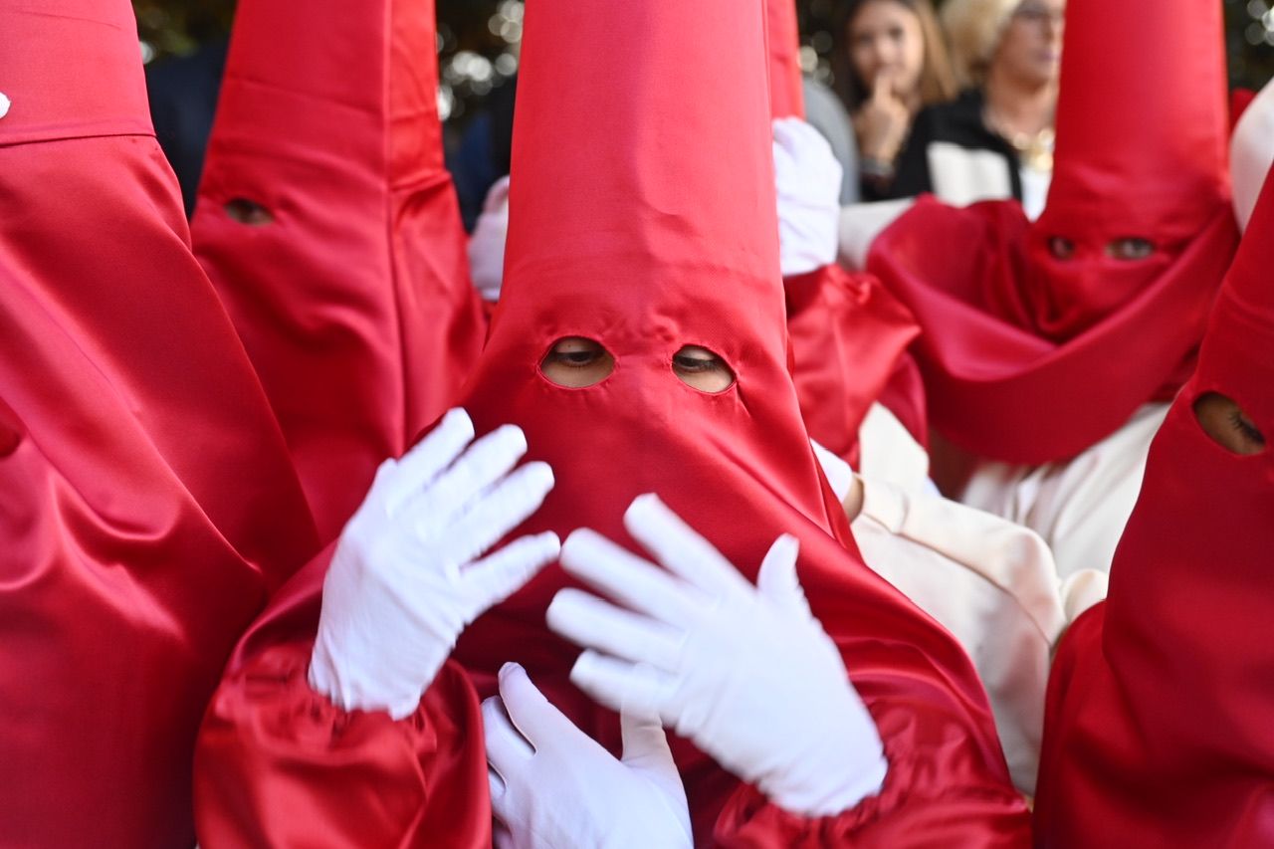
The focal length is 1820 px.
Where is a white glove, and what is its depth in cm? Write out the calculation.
Location: (722, 661)
Opposite edges: (568, 538), (879, 788)
Apparent size = √((879 − 568)² + (788 − 538)²) = 399 px
Real size ≈ 20.0 cm
Distance from the camera = focal length × real size ÷ apparent size = 1820 × 20.0 ÷ 399 = 91.2 cm
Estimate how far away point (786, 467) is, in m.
0.986
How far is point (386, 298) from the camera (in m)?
1.192
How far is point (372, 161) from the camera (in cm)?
118.6
